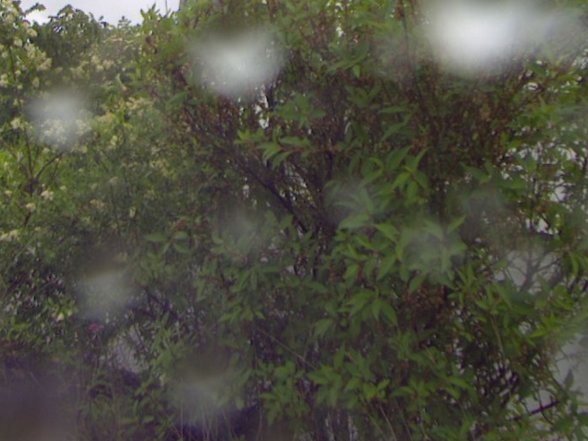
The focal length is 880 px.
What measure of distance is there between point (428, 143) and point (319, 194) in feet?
1.05

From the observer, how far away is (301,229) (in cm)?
226

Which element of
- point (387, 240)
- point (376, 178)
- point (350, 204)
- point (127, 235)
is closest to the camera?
point (387, 240)

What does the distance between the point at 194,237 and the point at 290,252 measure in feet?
0.99

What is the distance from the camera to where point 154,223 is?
8.93ft

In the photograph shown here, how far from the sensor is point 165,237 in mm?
2871

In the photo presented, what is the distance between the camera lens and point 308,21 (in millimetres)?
2233

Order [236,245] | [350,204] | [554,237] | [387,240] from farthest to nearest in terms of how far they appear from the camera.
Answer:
[236,245] → [554,237] → [350,204] → [387,240]

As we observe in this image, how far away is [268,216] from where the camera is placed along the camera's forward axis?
2725mm

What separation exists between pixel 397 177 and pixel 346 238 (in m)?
0.36

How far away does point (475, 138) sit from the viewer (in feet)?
6.92

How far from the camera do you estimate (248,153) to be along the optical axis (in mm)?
2491

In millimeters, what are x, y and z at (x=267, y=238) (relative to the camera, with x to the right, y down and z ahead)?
(-88, 52, 2774)

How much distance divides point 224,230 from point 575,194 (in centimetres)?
95

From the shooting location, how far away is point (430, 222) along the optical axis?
83.2 inches

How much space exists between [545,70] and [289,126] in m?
0.62

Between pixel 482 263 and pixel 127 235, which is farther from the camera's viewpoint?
pixel 127 235

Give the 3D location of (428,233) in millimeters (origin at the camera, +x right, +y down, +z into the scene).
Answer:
(293, 24, 2097)

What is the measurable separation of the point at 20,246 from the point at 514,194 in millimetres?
7323

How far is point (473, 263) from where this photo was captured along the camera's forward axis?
213 cm

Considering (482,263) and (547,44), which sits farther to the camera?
(482,263)

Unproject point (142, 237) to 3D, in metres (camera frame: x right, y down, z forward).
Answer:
(-0.54, 0.06, 3.13)
